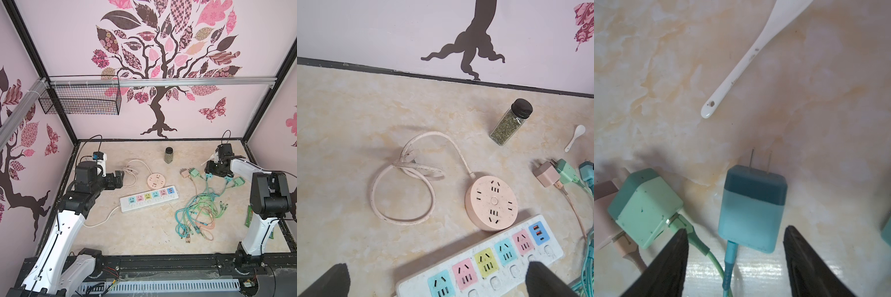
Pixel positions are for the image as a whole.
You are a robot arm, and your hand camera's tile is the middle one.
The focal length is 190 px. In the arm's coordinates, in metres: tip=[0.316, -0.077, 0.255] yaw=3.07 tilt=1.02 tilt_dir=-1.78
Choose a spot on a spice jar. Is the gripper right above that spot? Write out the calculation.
Spice jar: at (511, 123)
Spot straight below the gripper: (401, 285)
Error right in the image ≈ 0.212 m
Error up in the image ≈ 0.286 m
Image right, in the arm's axes = (cos(yaw), sin(yaw)) = (cos(3.07), sin(3.07)) = (-0.997, 0.072)
Image up, in the arm's axes = (-sin(yaw), cos(yaw)) = (-0.072, -0.997)
Move = error right * image right + error up * image up = 0.212 * (-0.997, 0.072) + 0.286 * (-0.072, -0.997) = (-0.232, -0.270) m
Target = tip + move = (0.316, -0.077) + (-0.232, -0.270) = (0.084, -0.347) m
Distance to move = sqrt((-0.232)^2 + (-0.270)^2) = 0.356 m
Lined up (within 0.02 m)? 0.356 >= 0.02, so no
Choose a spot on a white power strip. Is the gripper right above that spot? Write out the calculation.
White power strip: at (479, 279)
Spot straight below the gripper: (401, 285)
Error right in the image ≈ 0.122 m
Error up in the image ≈ 0.008 m
Image right, in the arm's axes = (cos(yaw), sin(yaw)) = (cos(3.07), sin(3.07)) = (-0.997, 0.072)
Image up, in the arm's axes = (-sin(yaw), cos(yaw)) = (-0.072, -0.997)
Move = error right * image right + error up * image up = 0.122 * (-0.997, 0.072) + 0.008 * (-0.072, -0.997) = (-0.122, 0.001) m
Target = tip + move = (0.316, -0.077) + (-0.122, 0.001) = (0.194, -0.076) m
Distance to move = sqrt((-0.122)^2 + 0.001^2) = 0.122 m
Lined up (within 0.02 m)? 0.122 >= 0.02, so no
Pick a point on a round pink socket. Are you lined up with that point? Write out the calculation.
Round pink socket: at (491, 203)
Spot straight below the gripper: (401, 285)
Error right in the image ≈ 0.161 m
Error up in the image ≈ 0.127 m
Image right, in the arm's axes = (cos(yaw), sin(yaw)) = (cos(3.07), sin(3.07)) = (-0.997, 0.072)
Image up, in the arm's axes = (-sin(yaw), cos(yaw)) = (-0.072, -0.997)
Move = error right * image right + error up * image up = 0.161 * (-0.997, 0.072) + 0.127 * (-0.072, -0.997) = (-0.170, -0.115) m
Target = tip + move = (0.316, -0.077) + (-0.170, -0.115) = (0.146, -0.192) m
Distance to move = sqrt((-0.170)^2 + (-0.115)^2) = 0.205 m
Lined up (within 0.02 m)? 0.205 >= 0.02, so no
